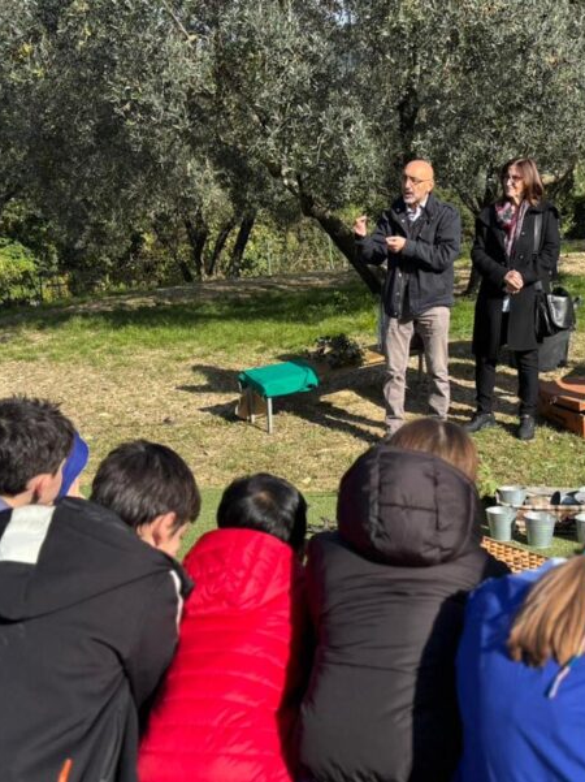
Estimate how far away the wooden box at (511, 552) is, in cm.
459.0
